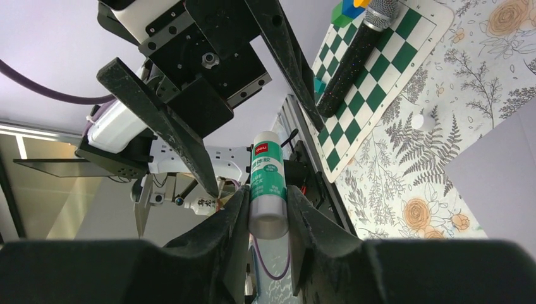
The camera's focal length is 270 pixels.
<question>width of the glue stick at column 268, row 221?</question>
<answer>17 mm</answer>
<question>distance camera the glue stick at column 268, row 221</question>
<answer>124 mm</answer>
